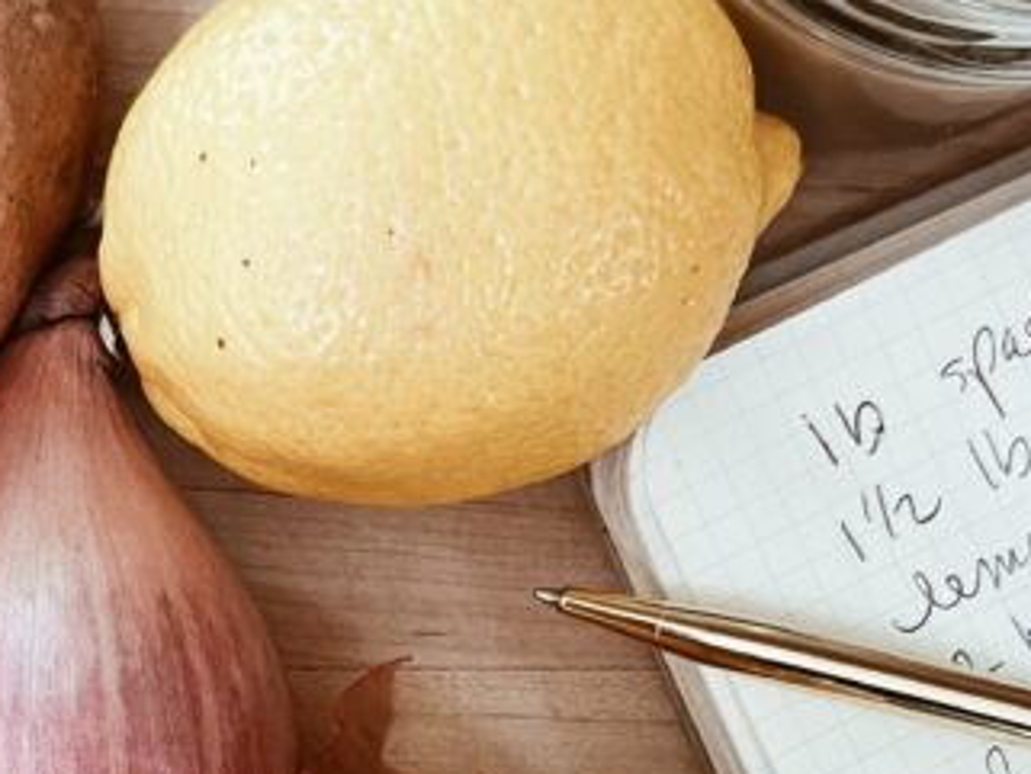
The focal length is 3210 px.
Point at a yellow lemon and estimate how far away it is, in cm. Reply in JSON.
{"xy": [438, 200], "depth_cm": 35.1}
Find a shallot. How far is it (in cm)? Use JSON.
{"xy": [59, 704], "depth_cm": 38.4}
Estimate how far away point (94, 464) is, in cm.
39.1
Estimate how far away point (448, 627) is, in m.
0.42
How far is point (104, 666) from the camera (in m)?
0.39
